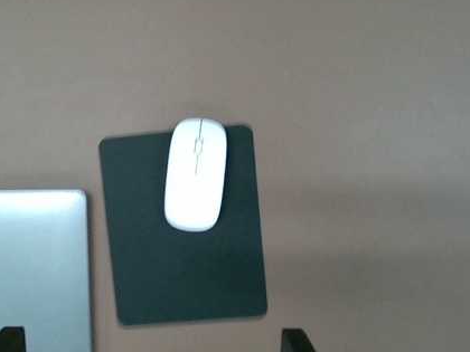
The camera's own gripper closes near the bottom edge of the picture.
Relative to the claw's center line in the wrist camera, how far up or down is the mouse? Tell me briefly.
You need 5.2 centimeters up.

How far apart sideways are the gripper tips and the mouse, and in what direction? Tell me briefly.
Probably 2.6 centimeters right.

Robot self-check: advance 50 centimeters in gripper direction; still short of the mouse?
no

